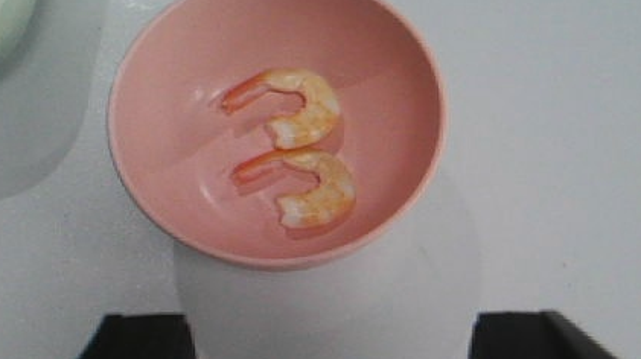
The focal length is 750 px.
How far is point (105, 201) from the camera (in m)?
0.347
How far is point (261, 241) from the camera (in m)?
0.327
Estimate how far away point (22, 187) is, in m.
0.349
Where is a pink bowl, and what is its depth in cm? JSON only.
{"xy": [247, 25], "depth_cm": 34.0}
